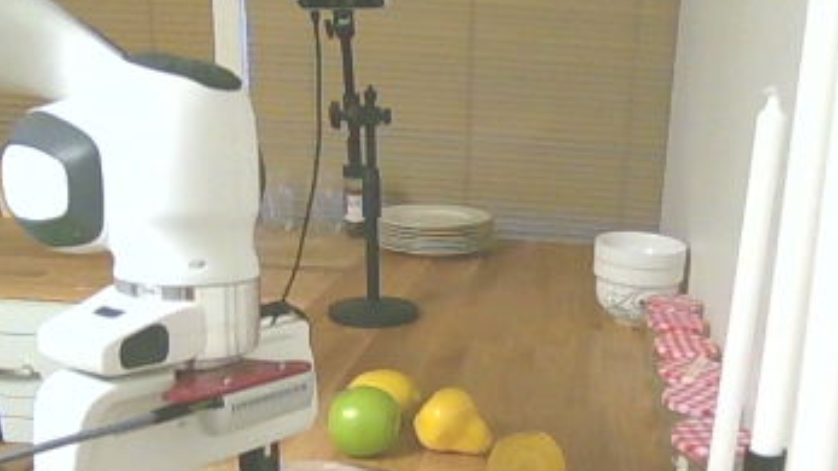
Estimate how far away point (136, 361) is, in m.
0.536
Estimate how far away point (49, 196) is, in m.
0.561
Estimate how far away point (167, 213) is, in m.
0.541
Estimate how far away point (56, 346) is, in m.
0.533
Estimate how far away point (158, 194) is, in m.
0.538
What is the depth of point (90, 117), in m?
0.559
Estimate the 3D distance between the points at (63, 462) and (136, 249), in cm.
12.8
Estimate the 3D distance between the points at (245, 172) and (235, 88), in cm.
4.9
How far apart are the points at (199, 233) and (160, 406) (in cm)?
11.1
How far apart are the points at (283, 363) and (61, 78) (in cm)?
28.9
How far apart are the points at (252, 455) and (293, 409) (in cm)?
4.2
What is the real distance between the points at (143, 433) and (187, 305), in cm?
8.3
